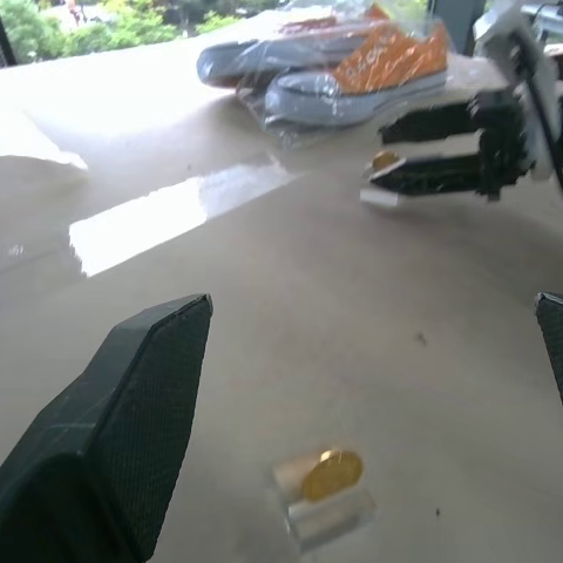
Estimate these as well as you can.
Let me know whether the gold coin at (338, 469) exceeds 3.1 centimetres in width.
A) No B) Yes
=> A
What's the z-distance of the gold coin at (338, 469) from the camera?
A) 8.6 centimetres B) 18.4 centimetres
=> B
